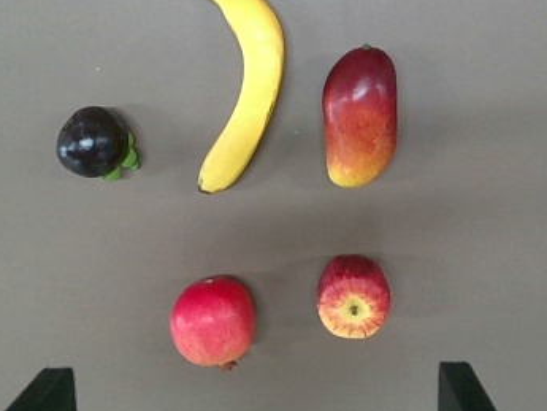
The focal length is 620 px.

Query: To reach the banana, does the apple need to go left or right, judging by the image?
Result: left
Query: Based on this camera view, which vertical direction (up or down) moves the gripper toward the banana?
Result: up
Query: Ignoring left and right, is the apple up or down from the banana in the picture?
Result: down
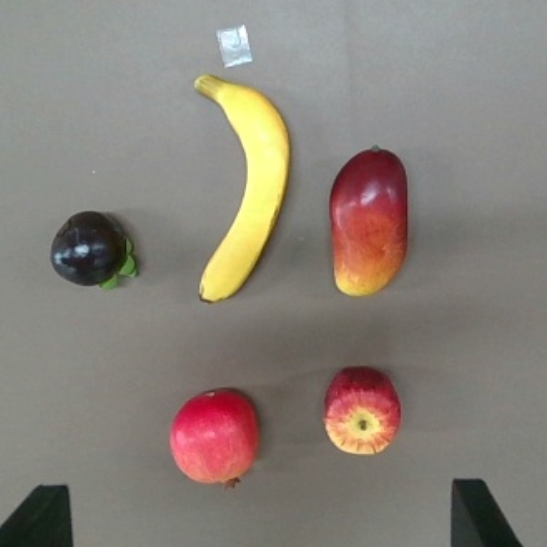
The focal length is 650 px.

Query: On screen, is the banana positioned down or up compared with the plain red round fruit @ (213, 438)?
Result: up
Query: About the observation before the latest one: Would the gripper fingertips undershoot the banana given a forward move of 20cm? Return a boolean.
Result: True
